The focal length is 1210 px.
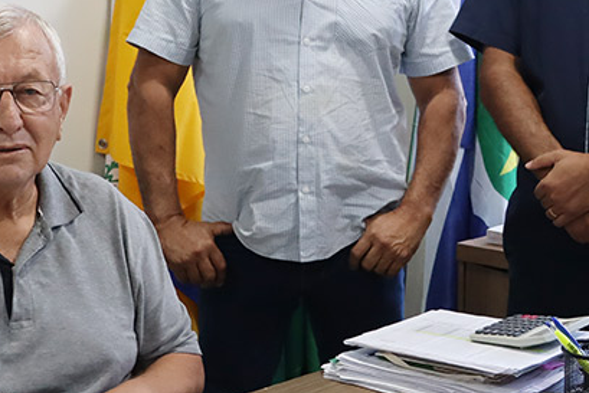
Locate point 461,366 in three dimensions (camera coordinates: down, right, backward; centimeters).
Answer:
(23, 23, -169)

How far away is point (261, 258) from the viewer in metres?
2.42

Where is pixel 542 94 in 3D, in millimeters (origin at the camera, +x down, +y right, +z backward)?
(-186, 448, -2208)

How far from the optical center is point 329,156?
2399 millimetres

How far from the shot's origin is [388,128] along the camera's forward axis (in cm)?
246

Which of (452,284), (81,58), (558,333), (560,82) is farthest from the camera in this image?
(452,284)

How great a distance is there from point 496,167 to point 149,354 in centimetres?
173

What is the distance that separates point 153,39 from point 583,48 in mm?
844

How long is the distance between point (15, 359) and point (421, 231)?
1027mm

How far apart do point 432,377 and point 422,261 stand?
73.7 inches

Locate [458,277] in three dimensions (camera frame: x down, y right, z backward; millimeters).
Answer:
(207, 422, -3157)

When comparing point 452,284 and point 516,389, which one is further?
point 452,284

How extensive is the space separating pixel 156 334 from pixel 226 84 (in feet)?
2.59

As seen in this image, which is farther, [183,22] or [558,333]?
[183,22]

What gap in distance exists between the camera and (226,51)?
94.9 inches

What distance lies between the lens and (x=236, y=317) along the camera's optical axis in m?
2.43

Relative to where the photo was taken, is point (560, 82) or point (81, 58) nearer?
point (560, 82)

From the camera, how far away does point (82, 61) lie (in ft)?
9.27

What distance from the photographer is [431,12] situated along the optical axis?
2.51m

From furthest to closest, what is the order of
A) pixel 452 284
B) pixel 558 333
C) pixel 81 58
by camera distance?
1. pixel 452 284
2. pixel 81 58
3. pixel 558 333

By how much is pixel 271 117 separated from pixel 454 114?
0.39 m

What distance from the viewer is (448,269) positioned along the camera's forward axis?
11.1ft

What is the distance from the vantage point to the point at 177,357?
5.74 feet
